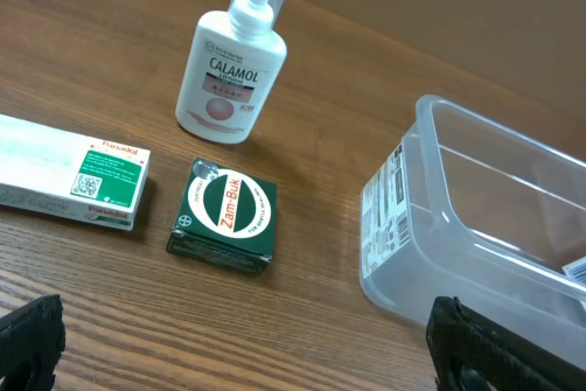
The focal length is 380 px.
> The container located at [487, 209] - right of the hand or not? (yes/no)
Yes.
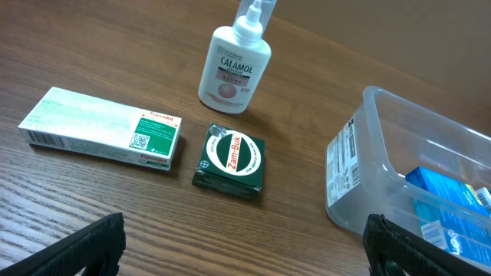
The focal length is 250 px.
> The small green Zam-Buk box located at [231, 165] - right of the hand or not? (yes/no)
No.
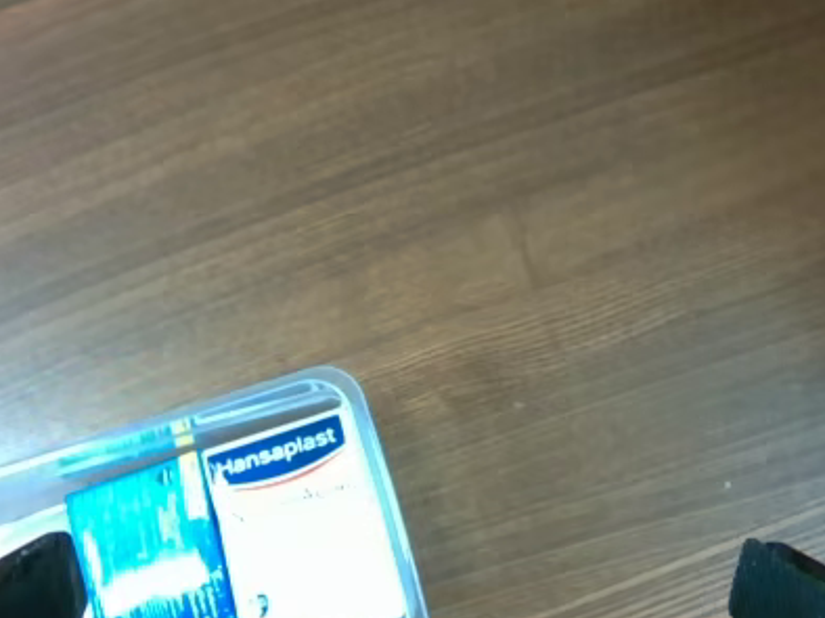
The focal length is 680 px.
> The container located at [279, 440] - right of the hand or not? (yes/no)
No.
